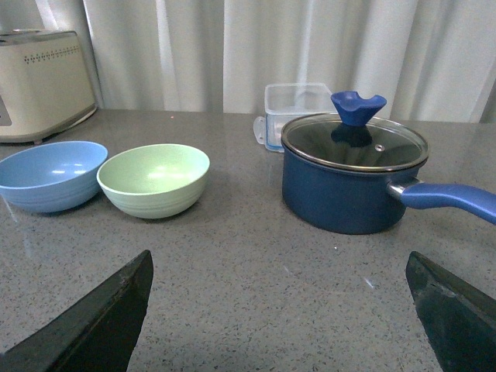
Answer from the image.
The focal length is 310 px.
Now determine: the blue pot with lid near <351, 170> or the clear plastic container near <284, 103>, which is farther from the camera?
The clear plastic container.
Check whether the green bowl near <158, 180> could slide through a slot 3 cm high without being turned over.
No.
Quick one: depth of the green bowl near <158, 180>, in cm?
About 43.1 cm.
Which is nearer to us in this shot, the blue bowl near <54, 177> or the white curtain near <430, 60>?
The blue bowl.
